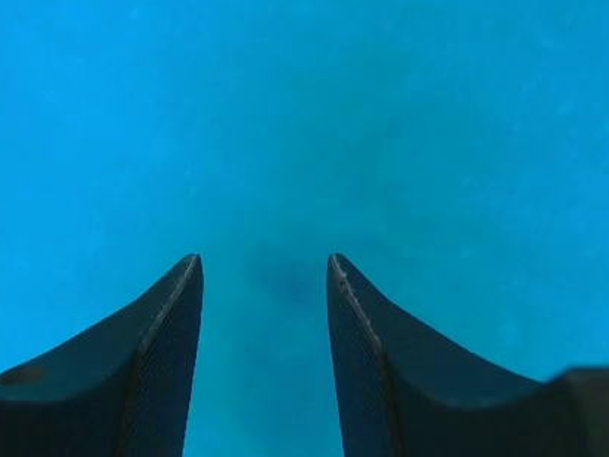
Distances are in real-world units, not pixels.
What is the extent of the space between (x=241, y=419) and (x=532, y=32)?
161 mm

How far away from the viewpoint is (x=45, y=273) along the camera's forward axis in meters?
0.220

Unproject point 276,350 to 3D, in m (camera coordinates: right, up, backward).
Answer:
(-0.010, -0.042, -0.207)

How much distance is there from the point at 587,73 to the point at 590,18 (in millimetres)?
15

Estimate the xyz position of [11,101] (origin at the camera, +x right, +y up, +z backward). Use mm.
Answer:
(-109, 47, -208)

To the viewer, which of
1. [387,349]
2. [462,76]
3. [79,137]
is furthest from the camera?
[79,137]

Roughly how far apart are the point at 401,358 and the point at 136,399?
37 millimetres

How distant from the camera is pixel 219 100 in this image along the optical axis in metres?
0.193

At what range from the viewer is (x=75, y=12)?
19.6cm

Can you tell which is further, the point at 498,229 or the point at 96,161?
the point at 96,161

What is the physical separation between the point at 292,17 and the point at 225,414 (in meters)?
0.142

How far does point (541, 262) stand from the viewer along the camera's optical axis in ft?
0.601

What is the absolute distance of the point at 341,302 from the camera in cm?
11.8

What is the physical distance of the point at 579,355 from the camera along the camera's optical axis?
0.187 m

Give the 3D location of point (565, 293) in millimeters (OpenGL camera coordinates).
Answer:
(79, -20, -184)

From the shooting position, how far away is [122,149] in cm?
20.3

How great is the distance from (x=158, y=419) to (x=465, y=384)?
0.047 meters

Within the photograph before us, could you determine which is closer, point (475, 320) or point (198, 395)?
point (475, 320)

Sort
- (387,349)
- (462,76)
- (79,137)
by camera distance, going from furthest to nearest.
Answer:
(79,137) → (462,76) → (387,349)

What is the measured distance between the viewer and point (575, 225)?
17.9cm

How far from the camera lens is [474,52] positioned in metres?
0.174

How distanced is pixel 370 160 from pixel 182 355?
98mm
